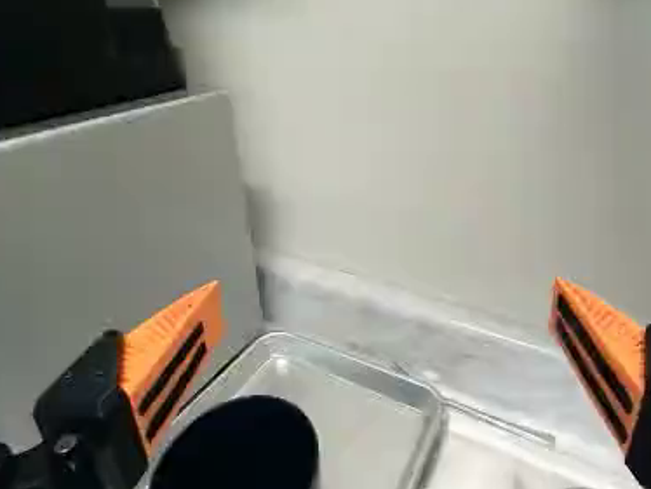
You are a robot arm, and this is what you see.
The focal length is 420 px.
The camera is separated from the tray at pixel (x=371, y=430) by 44.9 cm.
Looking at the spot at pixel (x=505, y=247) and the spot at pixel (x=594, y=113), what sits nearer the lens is the spot at pixel (x=594, y=113).
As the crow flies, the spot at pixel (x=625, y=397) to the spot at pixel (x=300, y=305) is 45.1 cm.
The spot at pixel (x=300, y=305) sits 54.4 cm from the camera.
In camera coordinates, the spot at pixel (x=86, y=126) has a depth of 30.0 cm.
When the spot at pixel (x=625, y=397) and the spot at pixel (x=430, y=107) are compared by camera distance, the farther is the spot at pixel (x=430, y=107).
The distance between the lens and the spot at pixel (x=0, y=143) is 26.6 cm.
